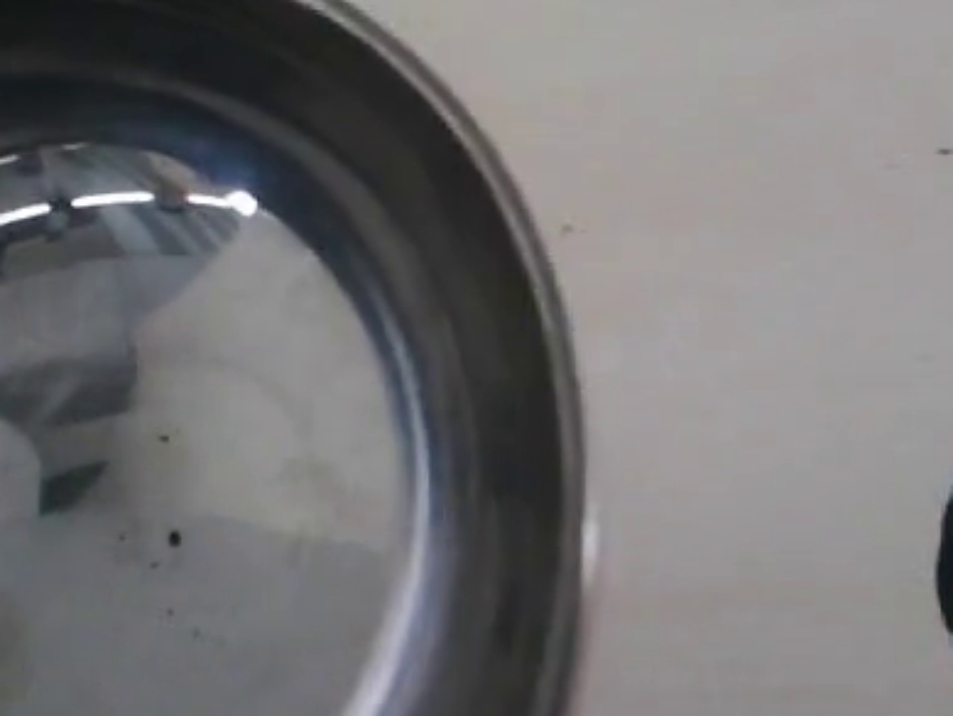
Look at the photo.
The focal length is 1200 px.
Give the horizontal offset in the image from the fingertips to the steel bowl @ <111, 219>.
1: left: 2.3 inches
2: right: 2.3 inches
1

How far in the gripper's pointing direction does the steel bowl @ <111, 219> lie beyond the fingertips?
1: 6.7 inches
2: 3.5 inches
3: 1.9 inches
2

